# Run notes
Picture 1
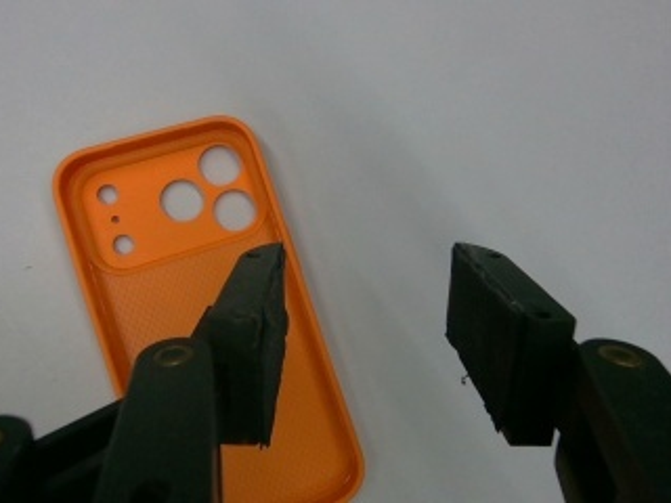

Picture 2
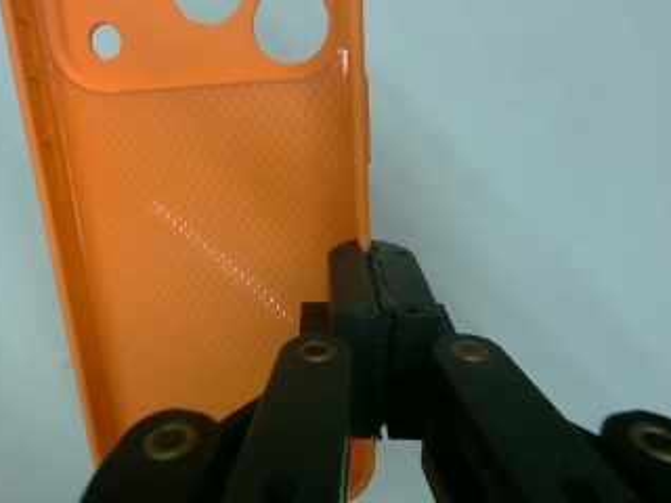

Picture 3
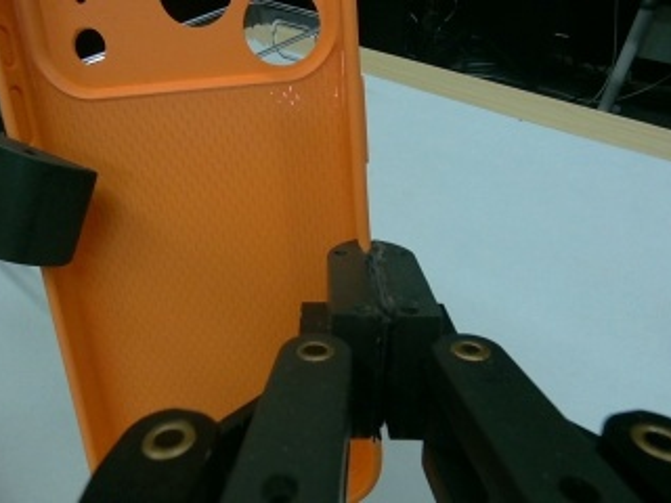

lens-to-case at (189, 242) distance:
94 mm
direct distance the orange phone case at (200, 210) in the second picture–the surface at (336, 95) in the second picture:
36 mm
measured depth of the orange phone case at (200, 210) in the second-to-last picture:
93 mm
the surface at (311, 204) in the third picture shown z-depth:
94 mm
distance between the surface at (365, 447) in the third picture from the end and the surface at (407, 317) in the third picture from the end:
54 mm
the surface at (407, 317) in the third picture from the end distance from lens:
188 mm
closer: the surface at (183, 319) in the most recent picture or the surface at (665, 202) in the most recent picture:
The surface at (183, 319) in the most recent picture
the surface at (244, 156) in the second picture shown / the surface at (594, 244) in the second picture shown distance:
175 mm
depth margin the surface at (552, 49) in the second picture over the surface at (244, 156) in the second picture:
128 mm
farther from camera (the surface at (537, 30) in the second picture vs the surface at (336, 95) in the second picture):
The surface at (537, 30) in the second picture
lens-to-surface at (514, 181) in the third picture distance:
325 mm
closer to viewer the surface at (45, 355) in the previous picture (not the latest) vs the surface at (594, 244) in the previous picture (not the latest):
The surface at (45, 355) in the previous picture (not the latest)
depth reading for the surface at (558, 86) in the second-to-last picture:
216 mm
